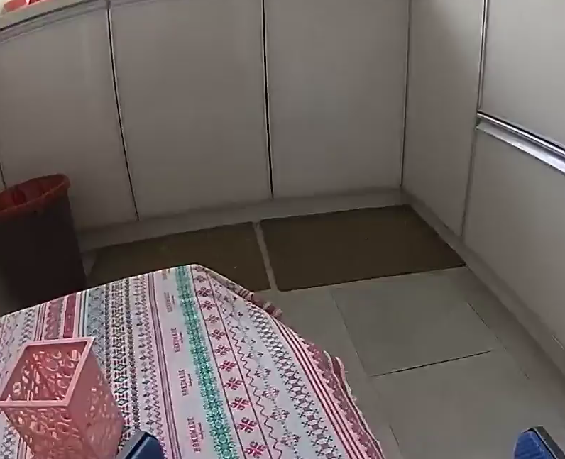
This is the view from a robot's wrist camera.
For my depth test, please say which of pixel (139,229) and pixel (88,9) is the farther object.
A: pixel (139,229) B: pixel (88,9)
A: pixel (139,229)
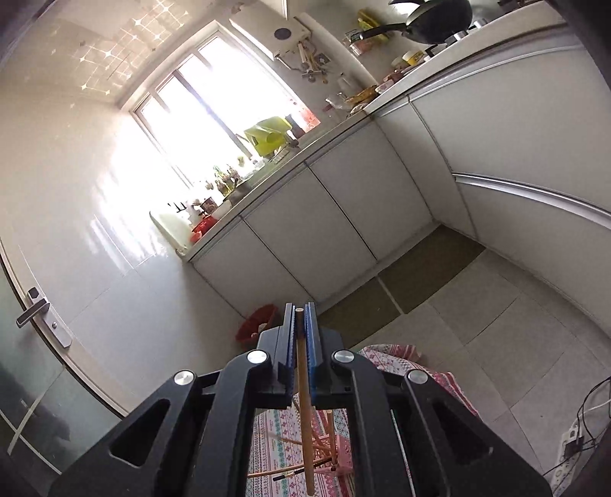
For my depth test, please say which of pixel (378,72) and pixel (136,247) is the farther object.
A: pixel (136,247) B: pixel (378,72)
B: pixel (378,72)
